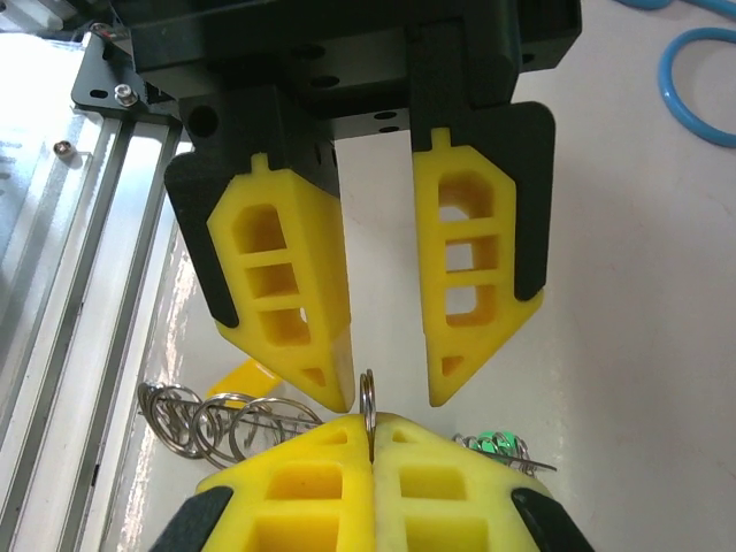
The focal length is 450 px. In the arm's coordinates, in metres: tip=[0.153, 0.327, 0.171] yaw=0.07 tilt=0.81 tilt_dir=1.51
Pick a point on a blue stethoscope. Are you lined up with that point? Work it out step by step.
Blue stethoscope: pixel (688, 120)
Where the gripper would land if it went straight down: (329, 432)
Gap right in the picture ≈ 0.260 m
Gap up in the picture ≈ 0.222 m
Picture right, in the arm's axes = (cos(yaw), sin(yaw)) = (cos(0.07), sin(0.07)) = (0.998, 0.070)
Picture up, in the arm's axes = (-sin(yaw), cos(yaw)) = (-0.070, 0.998)
Move = gap right * picture right + gap up * picture up = 0.260 * (0.998, 0.070) + 0.222 * (-0.070, 0.998) = (0.244, 0.240) m
New position = tip + move = (0.153, 0.327) + (0.244, 0.240) = (0.397, 0.567) m
Distance to move = sqrt(0.244^2 + 0.240^2) = 0.342 m
Lined up (within 0.02 m)? 0.342 >= 0.02, so no
